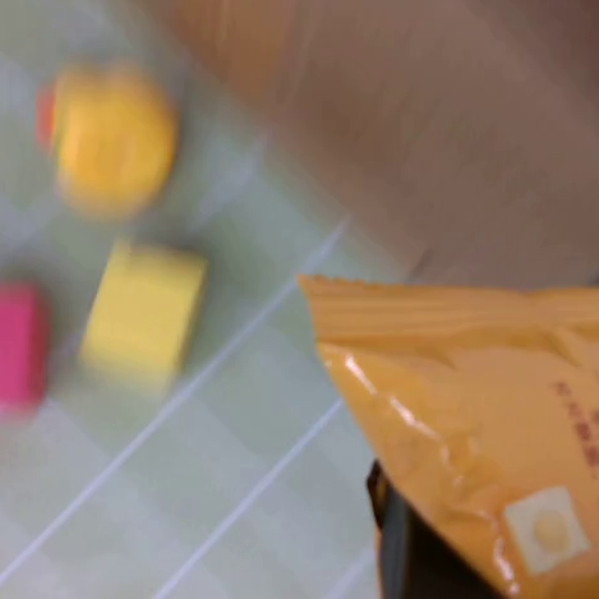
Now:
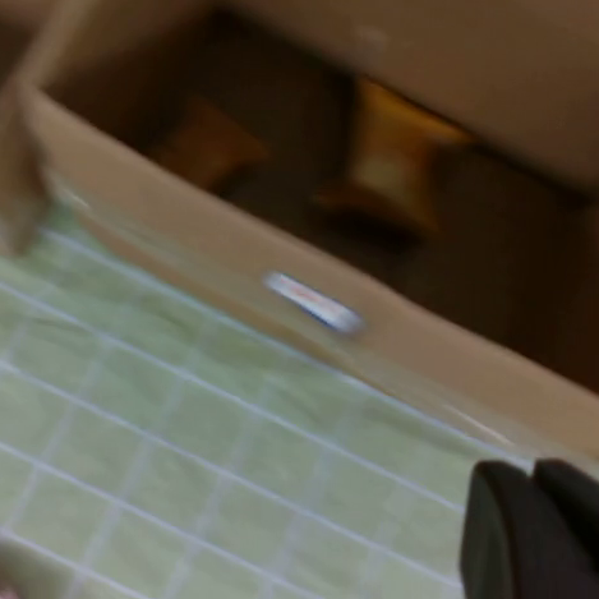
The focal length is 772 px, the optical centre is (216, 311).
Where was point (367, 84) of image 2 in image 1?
out of view
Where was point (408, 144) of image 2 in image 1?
out of view
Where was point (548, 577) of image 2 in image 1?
on the gripper
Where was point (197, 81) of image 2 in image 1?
out of view
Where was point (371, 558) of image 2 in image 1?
out of view
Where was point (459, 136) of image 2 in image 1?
out of view
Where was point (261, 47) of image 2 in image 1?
out of view
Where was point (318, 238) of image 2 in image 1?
out of view
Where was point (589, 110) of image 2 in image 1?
out of view
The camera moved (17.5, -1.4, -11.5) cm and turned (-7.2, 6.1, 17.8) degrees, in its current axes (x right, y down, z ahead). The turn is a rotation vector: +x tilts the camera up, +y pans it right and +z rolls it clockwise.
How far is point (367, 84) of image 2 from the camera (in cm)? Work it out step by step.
In image 1: out of view, so can't triangulate
Estimated depth ≈ 46.6 cm
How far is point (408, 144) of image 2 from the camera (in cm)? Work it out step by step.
In image 1: out of view, so can't triangulate
Estimated depth ≈ 46.2 cm
